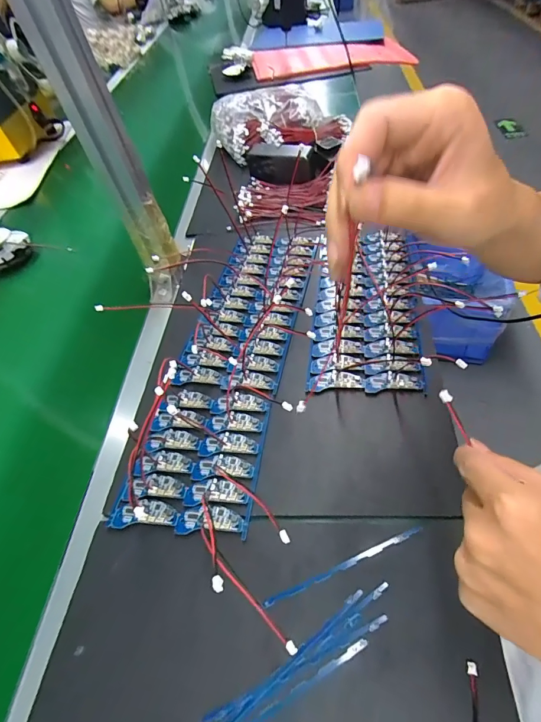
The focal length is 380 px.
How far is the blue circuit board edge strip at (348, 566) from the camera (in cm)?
33.4
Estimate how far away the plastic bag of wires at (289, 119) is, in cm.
82.8
